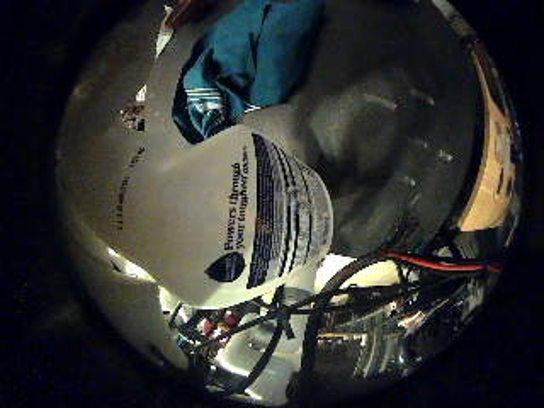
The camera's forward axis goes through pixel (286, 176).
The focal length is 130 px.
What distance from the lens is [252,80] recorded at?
0.576ft

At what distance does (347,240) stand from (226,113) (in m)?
0.344

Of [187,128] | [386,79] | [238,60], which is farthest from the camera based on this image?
[187,128]

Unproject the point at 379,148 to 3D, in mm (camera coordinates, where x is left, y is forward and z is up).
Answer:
(-136, 167, 34)

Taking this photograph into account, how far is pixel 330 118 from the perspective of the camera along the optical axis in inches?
6.96

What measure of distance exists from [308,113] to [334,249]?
0.283 metres

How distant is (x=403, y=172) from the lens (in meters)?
0.163

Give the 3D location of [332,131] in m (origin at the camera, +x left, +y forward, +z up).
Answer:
(-0.064, 0.182, 0.059)

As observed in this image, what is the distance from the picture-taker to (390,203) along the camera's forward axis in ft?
0.605

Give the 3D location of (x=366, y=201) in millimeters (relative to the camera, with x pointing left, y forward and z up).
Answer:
(-132, 198, -52)

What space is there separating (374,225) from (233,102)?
0.341m

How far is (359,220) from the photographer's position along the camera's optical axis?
0.213m

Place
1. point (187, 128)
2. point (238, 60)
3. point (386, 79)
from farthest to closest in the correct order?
point (187, 128)
point (238, 60)
point (386, 79)

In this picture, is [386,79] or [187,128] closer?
[386,79]

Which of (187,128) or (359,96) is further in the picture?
(187,128)

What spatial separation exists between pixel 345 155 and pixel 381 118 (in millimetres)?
79

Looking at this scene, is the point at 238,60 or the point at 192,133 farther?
the point at 192,133

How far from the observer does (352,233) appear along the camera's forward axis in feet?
0.743

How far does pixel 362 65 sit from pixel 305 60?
8.6 centimetres

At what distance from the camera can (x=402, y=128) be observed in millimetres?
145

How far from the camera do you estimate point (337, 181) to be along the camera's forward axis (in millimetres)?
204

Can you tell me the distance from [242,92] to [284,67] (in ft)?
0.262

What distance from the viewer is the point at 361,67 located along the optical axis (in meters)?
0.136
